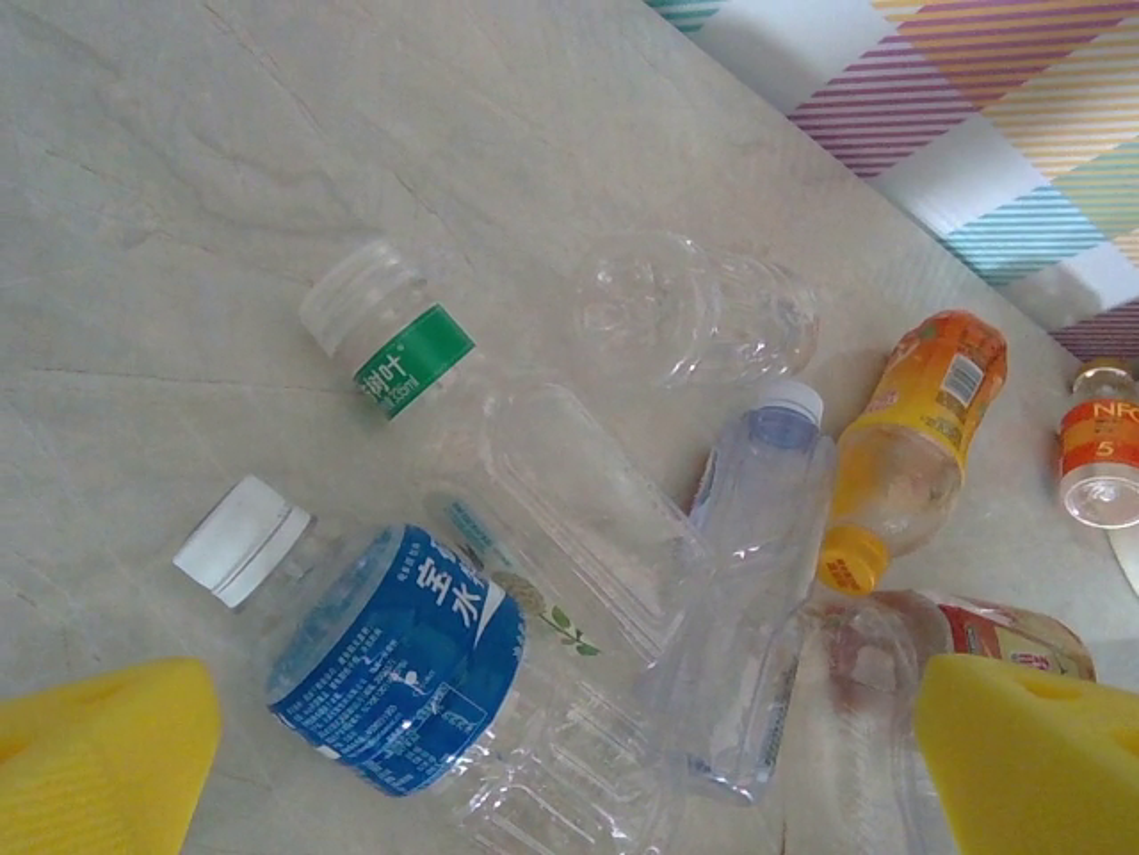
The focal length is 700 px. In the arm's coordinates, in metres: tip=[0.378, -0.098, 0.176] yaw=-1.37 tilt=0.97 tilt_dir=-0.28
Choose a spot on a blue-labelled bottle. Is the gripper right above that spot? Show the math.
Blue-labelled bottle: at (383, 651)
Going straight down, the gripper lands at: (335, 696)
Gap right in the picture: about 0.008 m
Gap up in the picture: about 0.011 m
Picture right, in the arm's axes = (cos(yaw), sin(yaw)) = (cos(-1.37), sin(-1.37)) = (0.199, -0.980)
Picture up, in the arm's axes = (-sin(yaw), cos(yaw)) = (0.980, 0.199)
Move = gap right * picture right + gap up * picture up = 0.008 * (0.199, -0.980) + 0.011 * (0.980, 0.199) = (0.012, -0.006) m
Target = tip + move = (0.378, -0.098) + (0.012, -0.006) = (0.390, -0.104) m
Distance to move = sqrt(0.012^2 + (-0.006)^2) = 0.013 m
Lined up (within 0.02 m)? 0.013 < 0.02, so yes
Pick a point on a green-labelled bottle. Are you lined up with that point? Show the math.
Green-labelled bottle: at (401, 357)
Going straight down, the gripper lands at: (335, 696)
Gap right in the picture: about 0.012 m
Gap up in the picture: about 0.099 m
Picture right, in the arm's axes = (cos(yaw), sin(yaw)) = (cos(-1.37), sin(-1.37)) = (0.199, -0.980)
Picture up, in the arm's axes = (-sin(yaw), cos(yaw)) = (0.980, 0.199)
Move = gap right * picture right + gap up * picture up = 0.012 * (0.199, -0.980) + 0.099 * (0.980, 0.199) = (0.099, 0.008) m
Target = tip + move = (0.378, -0.098) + (0.099, 0.008) = (0.477, -0.090) m
Distance to move = sqrt(0.099^2 + 0.008^2) = 0.099 m
Lined up (within 0.02 m)? 0.099 >= 0.02, so no
